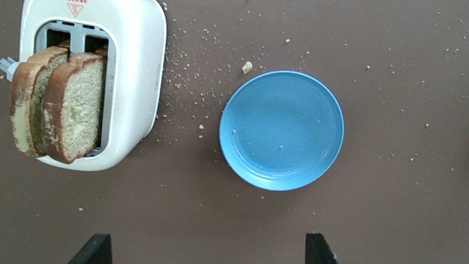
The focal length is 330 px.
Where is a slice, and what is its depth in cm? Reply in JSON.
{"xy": [73, 94], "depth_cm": 31.2}
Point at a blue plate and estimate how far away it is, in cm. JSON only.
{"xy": [281, 123], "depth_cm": 53.5}
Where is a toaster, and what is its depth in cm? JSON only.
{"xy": [90, 10], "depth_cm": 34.1}
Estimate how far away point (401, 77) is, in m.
0.525
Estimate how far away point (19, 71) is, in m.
0.293
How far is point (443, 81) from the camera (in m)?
0.527
